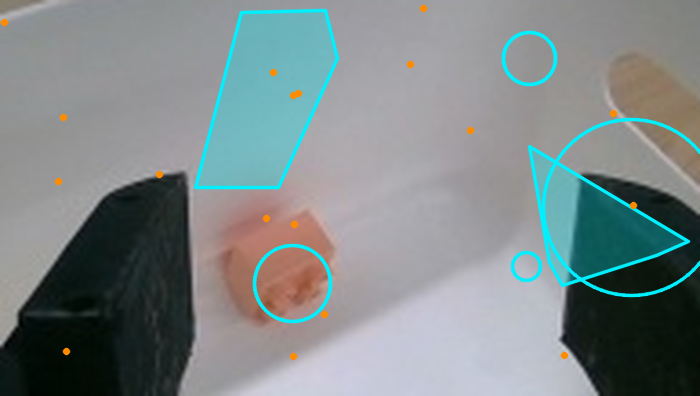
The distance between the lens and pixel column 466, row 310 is 31.8 centimeters.
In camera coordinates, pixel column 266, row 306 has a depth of 28.4 centimeters.
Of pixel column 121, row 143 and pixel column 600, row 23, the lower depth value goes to pixel column 121, row 143.
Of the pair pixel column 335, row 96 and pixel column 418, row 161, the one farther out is pixel column 418, row 161.
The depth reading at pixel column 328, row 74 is 25.4 centimeters.
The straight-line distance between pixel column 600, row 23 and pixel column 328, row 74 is 9.3 centimeters.
